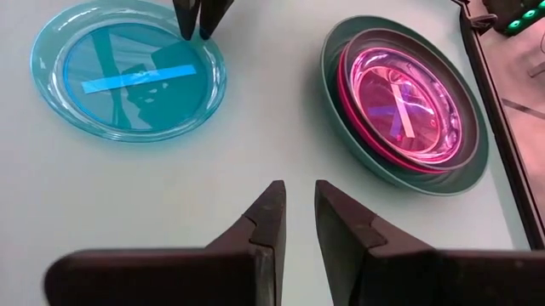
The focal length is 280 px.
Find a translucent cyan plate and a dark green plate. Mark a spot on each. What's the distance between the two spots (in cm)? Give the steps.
Translucent cyan plate: at (131, 81), depth ≈ 26.5 cm
Dark green plate: at (451, 183), depth ≈ 30.7 cm
Offset in the image plane ≈ 35.3 cm
Depth offset = 30.7 - 26.5 = 4.2 cm
Straight-line distance = sqrt(offset in the image plane^2 + depth offset^2) = sqrt(35.3^2 + 4.2^2) = 35.5 cm
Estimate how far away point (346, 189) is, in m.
0.299
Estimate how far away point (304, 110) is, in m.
0.324
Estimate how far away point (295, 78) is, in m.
0.340
